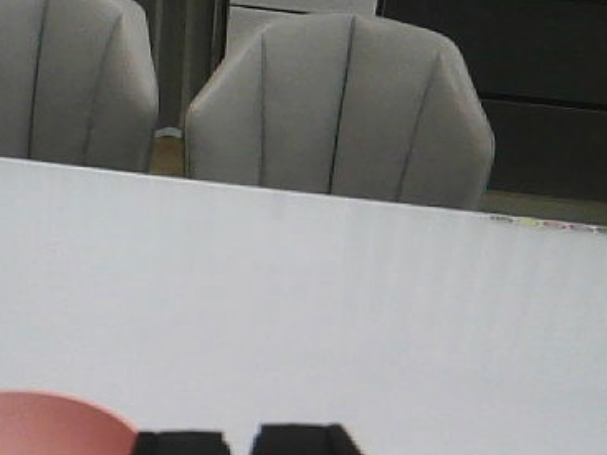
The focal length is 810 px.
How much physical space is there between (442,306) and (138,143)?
731 millimetres

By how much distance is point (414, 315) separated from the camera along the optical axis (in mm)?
648

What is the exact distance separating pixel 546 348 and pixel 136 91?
837mm

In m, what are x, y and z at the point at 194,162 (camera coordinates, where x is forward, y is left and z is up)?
(1.241, 0.167, 0.099)

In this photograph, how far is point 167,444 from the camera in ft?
0.356

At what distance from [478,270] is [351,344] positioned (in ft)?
0.696

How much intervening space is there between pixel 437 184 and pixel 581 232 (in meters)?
0.379

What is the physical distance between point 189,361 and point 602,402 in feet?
0.898

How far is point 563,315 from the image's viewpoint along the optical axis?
682mm

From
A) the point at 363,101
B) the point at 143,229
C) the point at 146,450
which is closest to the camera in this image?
the point at 146,450

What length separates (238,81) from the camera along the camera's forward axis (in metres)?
1.268

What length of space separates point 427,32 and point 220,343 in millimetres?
895

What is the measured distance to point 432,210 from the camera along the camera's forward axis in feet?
2.955

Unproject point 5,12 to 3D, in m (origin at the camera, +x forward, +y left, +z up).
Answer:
(1.348, 0.499, 0.360)

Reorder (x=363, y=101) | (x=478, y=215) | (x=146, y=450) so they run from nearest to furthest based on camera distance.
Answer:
(x=146, y=450)
(x=478, y=215)
(x=363, y=101)

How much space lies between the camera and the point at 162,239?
0.736 meters

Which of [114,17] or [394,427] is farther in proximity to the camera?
[114,17]

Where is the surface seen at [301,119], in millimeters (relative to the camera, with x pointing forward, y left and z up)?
(1320, 4, 172)

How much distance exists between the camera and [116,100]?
1.286 meters

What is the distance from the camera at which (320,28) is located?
132.5cm

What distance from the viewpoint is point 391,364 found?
1.864ft

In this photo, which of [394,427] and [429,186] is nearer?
[394,427]
